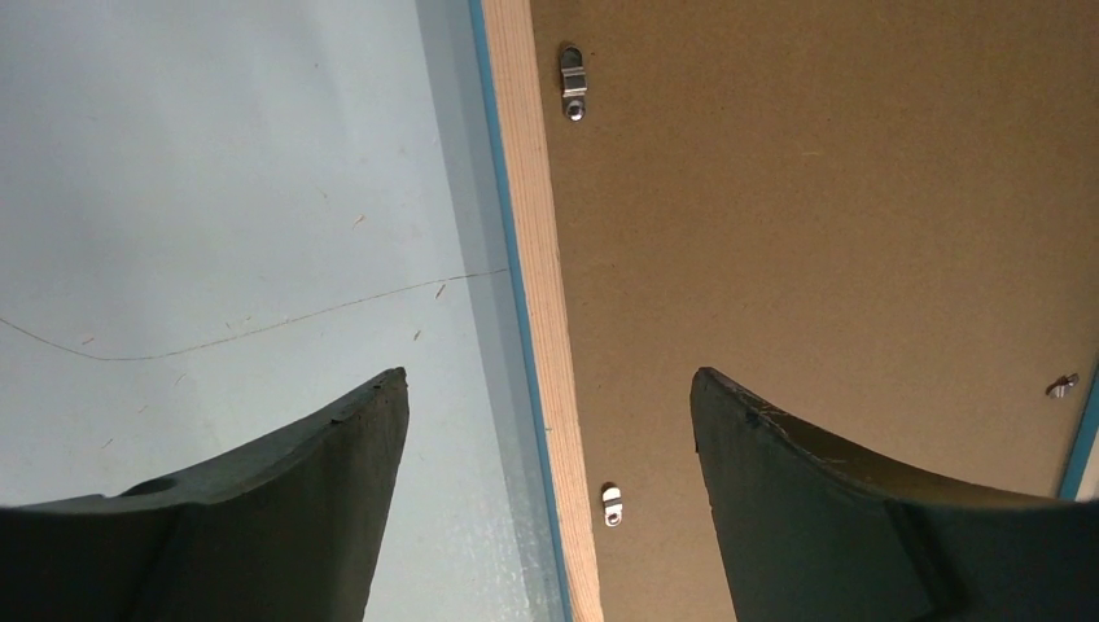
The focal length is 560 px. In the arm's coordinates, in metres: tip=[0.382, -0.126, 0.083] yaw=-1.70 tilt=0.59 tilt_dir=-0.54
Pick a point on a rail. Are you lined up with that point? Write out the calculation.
Rail: pixel (532, 195)
Where the gripper would land: (499, 300)
Offset right in the image ≈ 0.011 m
Offset up in the image ≈ 0.042 m
Image right, in the arm's axes = (cos(yaw), sin(yaw)) = (cos(-1.70), sin(-1.70)) = (-0.129, -0.992)
Image up, in the arm's axes = (-sin(yaw), cos(yaw)) = (0.992, -0.129)
Move = offset right × image right + offset up × image up = 0.011 × (-0.129, -0.992) + 0.042 × (0.992, -0.129) = (0.040, -0.016) m
New position = tip + move = (0.382, -0.126) + (0.040, -0.016) = (0.422, -0.142) m
Length of the move = √(0.040² + (-0.016)²) = 0.043 m
Lined up (within 0.02 m)? 0.043 ≥ 0.02, so no
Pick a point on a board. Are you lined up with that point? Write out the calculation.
Board: pixel (804, 195)
Where the gripper would land: (499, 300)
Offset right in the image ≈ 0.125 m
Offset up in the image ≈ 0.037 m
Image right, in the arm's axes = (cos(yaw), sin(yaw)) = (cos(-1.70), sin(-1.70)) = (-0.129, -0.992)
Image up, in the arm's axes = (-sin(yaw), cos(yaw)) = (0.992, -0.129)
Move = offset right × image right + offset up × image up = 0.125 × (-0.129, -0.992) + 0.037 × (0.992, -0.129) = (0.021, -0.129) m
New position = tip + move = (0.382, -0.126) + (0.021, -0.129) = (0.403, -0.255) m
Length of the move = √(0.021² + (-0.129)²) = 0.131 m
Lined up (within 0.02 m)? 0.131 ≥ 0.02, so no
